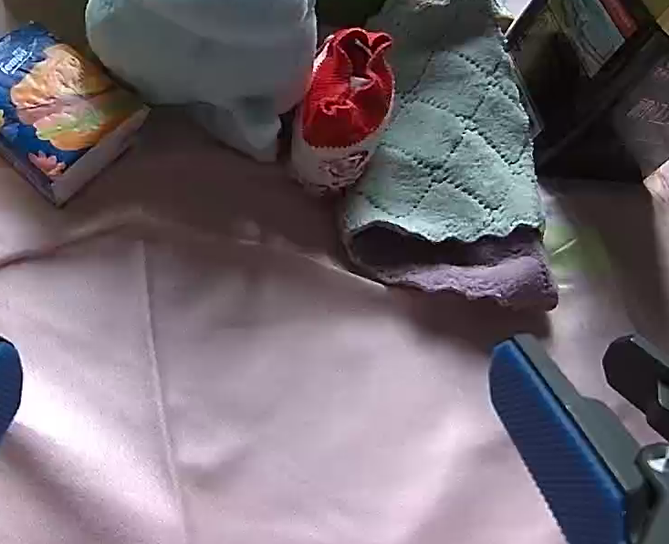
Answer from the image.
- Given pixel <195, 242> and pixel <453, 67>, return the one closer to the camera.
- Pixel <195, 242>.
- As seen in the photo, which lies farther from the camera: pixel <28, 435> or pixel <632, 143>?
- Pixel <632, 143>.
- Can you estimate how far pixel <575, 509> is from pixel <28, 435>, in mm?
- 159 mm.
